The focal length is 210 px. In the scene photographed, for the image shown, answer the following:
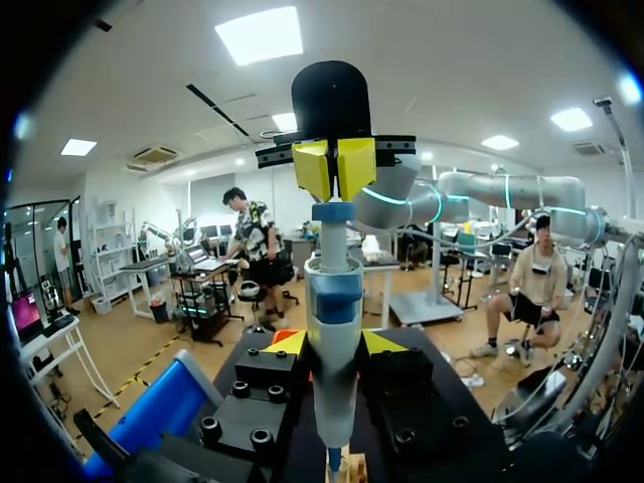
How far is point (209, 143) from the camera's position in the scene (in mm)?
2991

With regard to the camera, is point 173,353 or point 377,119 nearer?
point 173,353

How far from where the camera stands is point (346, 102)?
15.1 cm

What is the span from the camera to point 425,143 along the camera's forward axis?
11.396 feet

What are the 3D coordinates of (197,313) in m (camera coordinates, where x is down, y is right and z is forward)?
(0.618, -1.320, 1.750)

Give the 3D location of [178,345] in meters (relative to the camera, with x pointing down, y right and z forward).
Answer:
(0.990, -1.596, 1.647)

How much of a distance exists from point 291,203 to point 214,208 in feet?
7.26

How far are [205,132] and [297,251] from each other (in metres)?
2.64

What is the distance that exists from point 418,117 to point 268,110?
84.14 inches

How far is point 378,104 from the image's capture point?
2252 millimetres

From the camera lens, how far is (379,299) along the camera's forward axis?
9.525 ft

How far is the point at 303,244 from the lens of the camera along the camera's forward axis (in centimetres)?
385.2

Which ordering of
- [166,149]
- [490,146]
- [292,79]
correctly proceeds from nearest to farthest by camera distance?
[292,79] < [166,149] < [490,146]

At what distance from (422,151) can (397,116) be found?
1614 mm

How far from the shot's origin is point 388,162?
0.538ft

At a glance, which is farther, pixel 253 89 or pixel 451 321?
pixel 451 321

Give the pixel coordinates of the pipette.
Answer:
(335, 302)

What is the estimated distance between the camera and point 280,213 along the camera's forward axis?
5.21 meters
